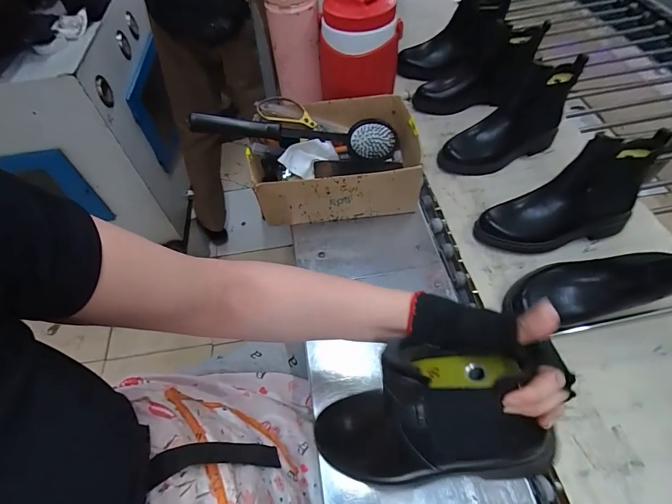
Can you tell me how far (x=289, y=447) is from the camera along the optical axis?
456 mm

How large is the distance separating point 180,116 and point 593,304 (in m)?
1.232

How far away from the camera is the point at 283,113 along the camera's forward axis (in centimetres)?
65.1

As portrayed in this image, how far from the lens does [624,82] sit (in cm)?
86.6

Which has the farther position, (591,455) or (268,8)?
(268,8)

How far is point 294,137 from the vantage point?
2.032 ft

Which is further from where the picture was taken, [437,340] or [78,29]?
[78,29]

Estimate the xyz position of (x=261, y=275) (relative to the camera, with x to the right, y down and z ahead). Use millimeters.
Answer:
(-73, 23, 342)

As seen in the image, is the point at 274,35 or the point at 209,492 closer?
the point at 209,492

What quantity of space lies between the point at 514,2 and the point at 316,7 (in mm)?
748

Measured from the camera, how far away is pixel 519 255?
1.939ft

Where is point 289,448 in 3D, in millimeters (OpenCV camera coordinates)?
(-61, 255, 456)

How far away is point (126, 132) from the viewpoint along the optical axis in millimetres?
1090

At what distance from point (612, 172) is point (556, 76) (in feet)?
0.693

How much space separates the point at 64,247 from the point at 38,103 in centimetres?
104.0

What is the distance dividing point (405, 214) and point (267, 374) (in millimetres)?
348

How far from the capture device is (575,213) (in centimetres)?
56.7

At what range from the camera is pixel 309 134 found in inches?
24.29

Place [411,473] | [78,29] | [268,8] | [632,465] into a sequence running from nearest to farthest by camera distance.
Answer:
[411,473] < [632,465] < [268,8] < [78,29]

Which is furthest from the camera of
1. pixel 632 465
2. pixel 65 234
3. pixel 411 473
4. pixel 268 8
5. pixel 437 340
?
pixel 268 8

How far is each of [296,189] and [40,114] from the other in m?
0.877

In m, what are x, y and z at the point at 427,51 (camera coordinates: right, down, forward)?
(0.222, -0.493, 0.895)

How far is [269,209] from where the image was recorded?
23.31 inches
